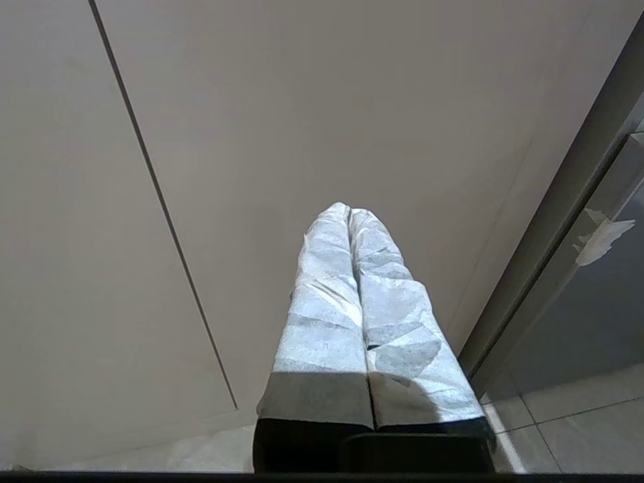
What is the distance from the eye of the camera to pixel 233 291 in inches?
25.83

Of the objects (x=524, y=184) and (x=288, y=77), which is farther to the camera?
(x=524, y=184)

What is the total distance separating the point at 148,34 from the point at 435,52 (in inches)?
10.98

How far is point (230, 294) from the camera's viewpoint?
66.0cm

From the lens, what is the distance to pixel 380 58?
44.3cm

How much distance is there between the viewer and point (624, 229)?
0.613m

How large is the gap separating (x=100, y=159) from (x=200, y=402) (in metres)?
0.608

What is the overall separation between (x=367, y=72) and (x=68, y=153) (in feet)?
1.043

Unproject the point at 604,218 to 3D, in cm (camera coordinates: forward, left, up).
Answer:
(60.6, -38.8, 3.2)

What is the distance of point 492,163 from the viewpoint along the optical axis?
58.3 centimetres

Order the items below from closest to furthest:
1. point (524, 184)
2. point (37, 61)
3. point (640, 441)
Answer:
point (37, 61), point (524, 184), point (640, 441)

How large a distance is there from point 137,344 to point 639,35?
0.801 m

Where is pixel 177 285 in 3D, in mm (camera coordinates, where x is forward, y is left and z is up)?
(618, 208, -63)

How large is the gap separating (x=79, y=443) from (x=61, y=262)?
1.948ft

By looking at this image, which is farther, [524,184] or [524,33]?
[524,184]

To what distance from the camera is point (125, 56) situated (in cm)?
38.5

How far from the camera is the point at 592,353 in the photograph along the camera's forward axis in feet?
2.921

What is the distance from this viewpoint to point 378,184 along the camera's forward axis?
0.563m

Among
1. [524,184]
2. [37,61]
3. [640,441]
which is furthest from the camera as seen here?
[640,441]

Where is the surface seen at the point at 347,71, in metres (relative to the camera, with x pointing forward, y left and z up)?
(0.445, -0.025, 0.173)

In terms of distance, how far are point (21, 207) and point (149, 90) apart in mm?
208

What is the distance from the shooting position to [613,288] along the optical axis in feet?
2.333

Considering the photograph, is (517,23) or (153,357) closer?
(517,23)
